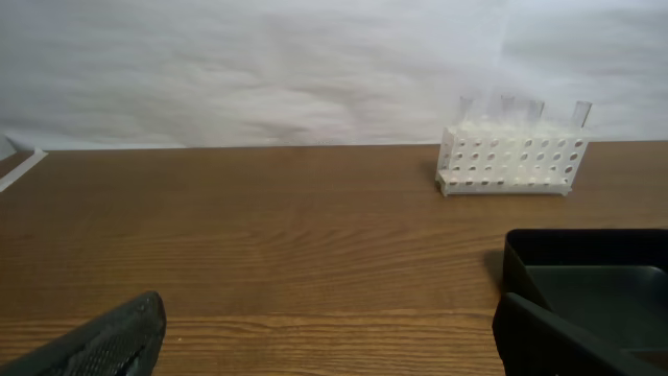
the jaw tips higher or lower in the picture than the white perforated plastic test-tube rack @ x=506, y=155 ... Lower
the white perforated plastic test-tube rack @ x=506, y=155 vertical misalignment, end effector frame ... Down by 9 centimetres
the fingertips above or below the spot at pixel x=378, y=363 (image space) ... Above
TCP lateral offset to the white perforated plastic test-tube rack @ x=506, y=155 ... Right by 23 centimetres
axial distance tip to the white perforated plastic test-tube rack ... 36 centimetres
